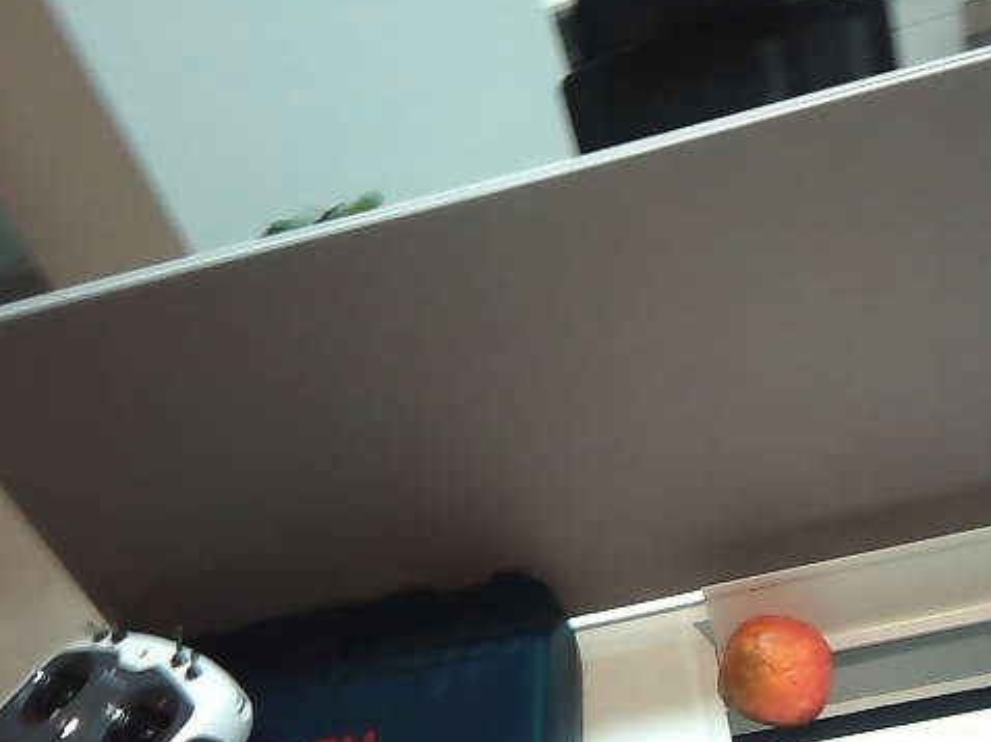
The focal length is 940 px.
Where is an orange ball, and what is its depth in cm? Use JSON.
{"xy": [776, 666], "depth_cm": 59.1}
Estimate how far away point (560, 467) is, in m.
0.61
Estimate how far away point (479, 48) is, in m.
2.05
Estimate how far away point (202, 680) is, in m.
0.56
